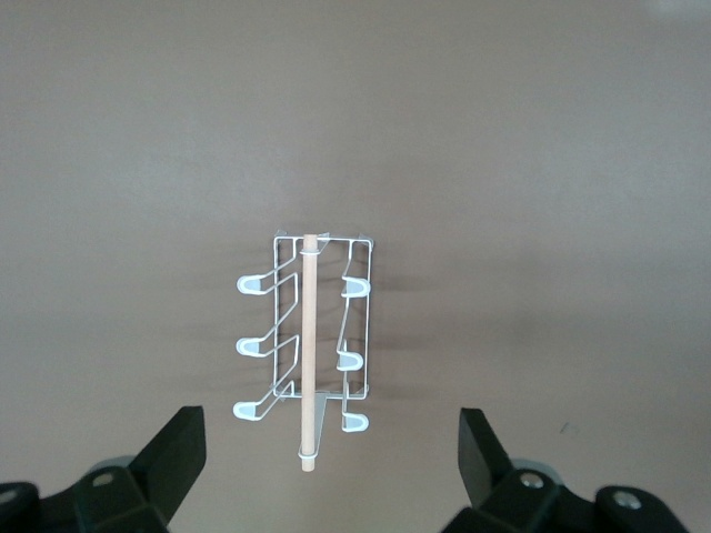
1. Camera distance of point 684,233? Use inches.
about 23.4 in
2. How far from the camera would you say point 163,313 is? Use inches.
about 24.0 in
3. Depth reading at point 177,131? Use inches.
about 22.7 in
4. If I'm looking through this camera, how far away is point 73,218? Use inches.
about 23.3 in
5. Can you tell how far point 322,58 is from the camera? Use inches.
about 22.2 in
